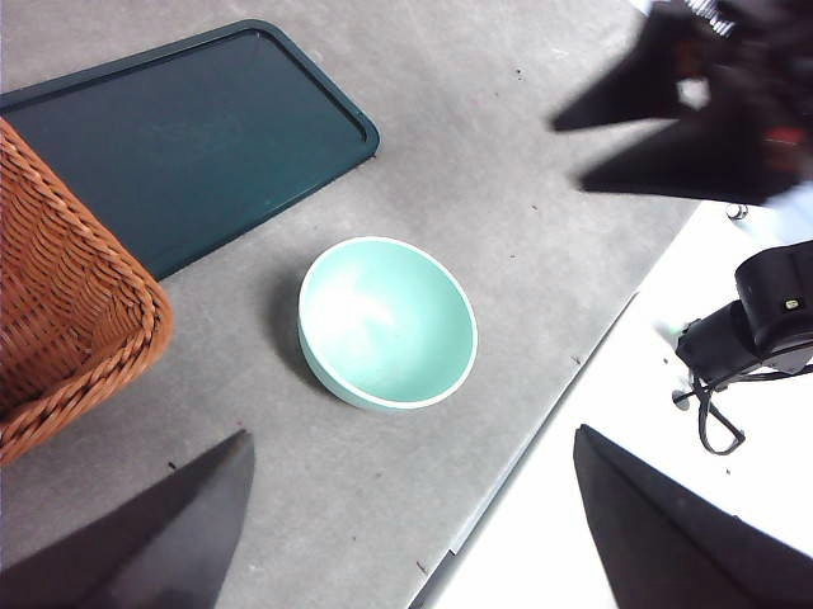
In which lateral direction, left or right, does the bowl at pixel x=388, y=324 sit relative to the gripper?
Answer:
left
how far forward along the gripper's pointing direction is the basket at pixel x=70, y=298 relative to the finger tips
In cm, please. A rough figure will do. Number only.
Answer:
20
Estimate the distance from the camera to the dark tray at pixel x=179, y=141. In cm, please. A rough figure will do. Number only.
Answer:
42
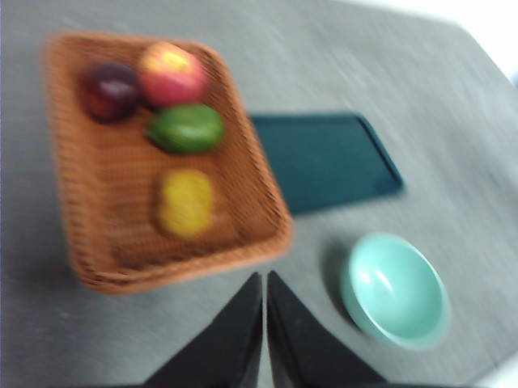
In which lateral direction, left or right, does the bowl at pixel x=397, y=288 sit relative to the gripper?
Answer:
right
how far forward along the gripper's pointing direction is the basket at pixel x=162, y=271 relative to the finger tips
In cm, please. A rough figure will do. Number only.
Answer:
15
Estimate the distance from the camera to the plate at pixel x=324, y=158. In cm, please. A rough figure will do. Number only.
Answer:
53
